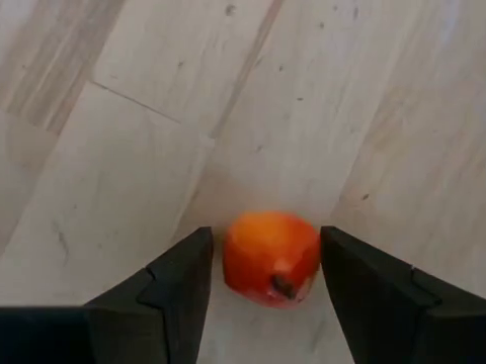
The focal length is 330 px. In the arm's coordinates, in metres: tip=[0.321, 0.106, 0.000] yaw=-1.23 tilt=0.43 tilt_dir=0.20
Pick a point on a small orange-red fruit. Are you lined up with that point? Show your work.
Small orange-red fruit: at (270, 257)
Where the gripper would land: (265, 240)
Error right in the image: about -0.002 m
Error up in the image: about -0.002 m
Image right, in the arm's axes = (cos(yaw), sin(yaw)) = (cos(-1.23), sin(-1.23)) = (0.334, -0.942)
Image up, in the arm's axes = (-sin(yaw), cos(yaw)) = (0.942, 0.334)
Move = error right * image right + error up * image up = -0.002 * (0.334, -0.942) + (-0.002) * (0.942, 0.334) = (-0.003, 0.001) m
New position = tip + move = (0.321, 0.106) + (-0.003, 0.001) = (0.318, 0.107) m
Distance to move = sqrt((-0.003)^2 + 0.001^2) = 0.003 m
Lined up (within 0.02 m)? 0.003 < 0.02, so yes
